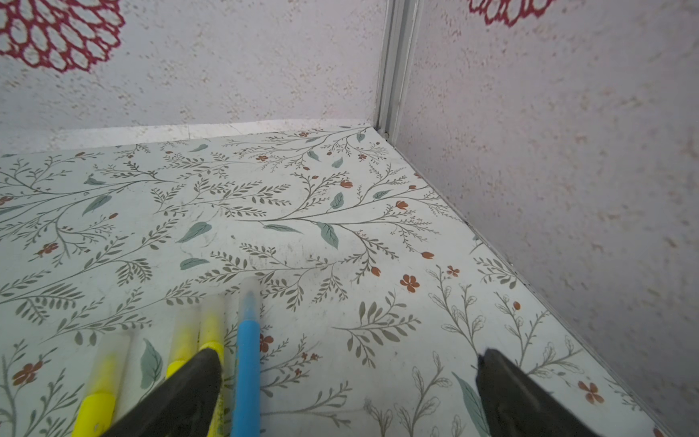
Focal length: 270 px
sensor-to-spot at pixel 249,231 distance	0.270 m
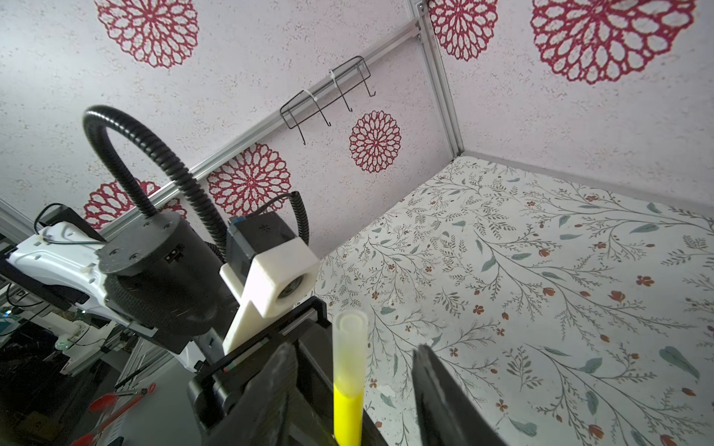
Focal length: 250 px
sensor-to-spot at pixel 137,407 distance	0.668 m
